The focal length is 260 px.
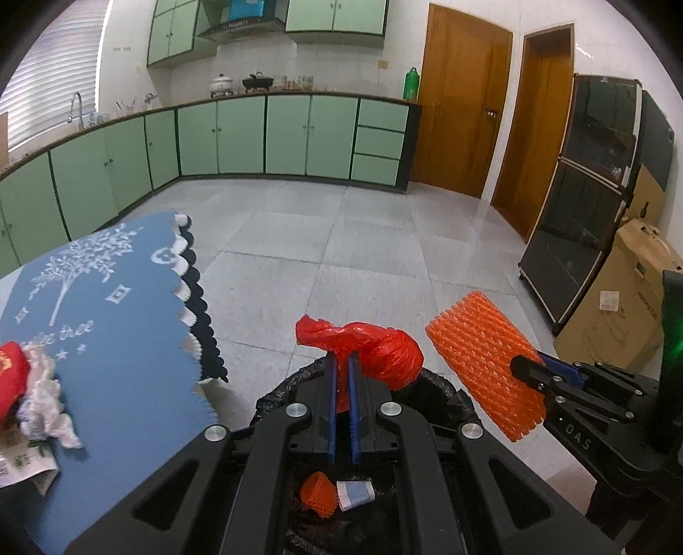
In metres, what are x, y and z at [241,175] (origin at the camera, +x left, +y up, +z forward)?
(0.867, 0.996, 1.995)

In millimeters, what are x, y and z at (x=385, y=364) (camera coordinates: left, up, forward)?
(-23, -39, 133)

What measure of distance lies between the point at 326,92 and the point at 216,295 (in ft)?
5.348

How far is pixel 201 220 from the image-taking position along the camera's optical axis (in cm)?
137.3

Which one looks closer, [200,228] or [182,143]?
[200,228]

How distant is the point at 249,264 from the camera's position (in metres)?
1.074

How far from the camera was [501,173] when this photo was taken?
202.2 cm

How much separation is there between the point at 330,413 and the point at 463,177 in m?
2.767

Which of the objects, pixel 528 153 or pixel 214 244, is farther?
pixel 528 153

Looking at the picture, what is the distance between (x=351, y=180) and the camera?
6.431 feet

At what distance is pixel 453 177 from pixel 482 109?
2.660 ft

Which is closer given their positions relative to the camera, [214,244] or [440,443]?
[440,443]

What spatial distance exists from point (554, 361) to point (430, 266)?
109.7 centimetres

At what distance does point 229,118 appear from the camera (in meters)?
1.659

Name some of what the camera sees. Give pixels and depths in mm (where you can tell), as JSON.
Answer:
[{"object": "cardboard box", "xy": [615, 316]}, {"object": "black-lined trash bin", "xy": [278, 397], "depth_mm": 339}, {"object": "small paper cup", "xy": [355, 494]}, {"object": "crumpled red plastic bag", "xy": [376, 348], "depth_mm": 134}, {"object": "red packet", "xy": [11, 376]}, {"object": "blue cloth", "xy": [107, 342]}]

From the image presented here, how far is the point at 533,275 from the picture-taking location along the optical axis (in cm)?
107.0

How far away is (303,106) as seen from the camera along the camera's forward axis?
5.232 ft

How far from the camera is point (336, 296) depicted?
0.971m
